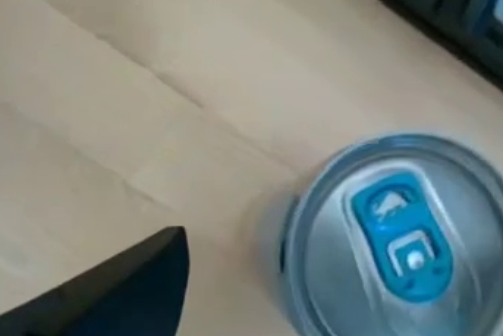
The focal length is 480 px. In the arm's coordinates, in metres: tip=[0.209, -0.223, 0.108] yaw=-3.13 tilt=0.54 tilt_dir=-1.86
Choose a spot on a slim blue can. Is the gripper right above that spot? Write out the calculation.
Slim blue can: pixel (408, 261)
Going straight down, the gripper lands at: (354, 253)
Gap right in the image ≈ 0.008 m
Gap up in the image ≈ -0.002 m
Image right, in the arm's axes = (cos(yaw), sin(yaw)) = (cos(-3.13), sin(-3.13)) = (-1.000, -0.012)
Image up, in the arm's axes = (-sin(yaw), cos(yaw)) = (0.012, -1.000)
Move = gap right × image right + gap up × image up = 0.008 × (-1.000, -0.012) + (-0.002) × (0.012, -1.000) = (-0.008, 0.002) m
New position = tip + move = (0.209, -0.223) + (-0.008, 0.002) = (0.201, -0.221) m
Distance to move = √((-0.008)² + 0.002²) = 0.008 m
Lined up (within 0.02 m)? 0.008 < 0.02, so yes
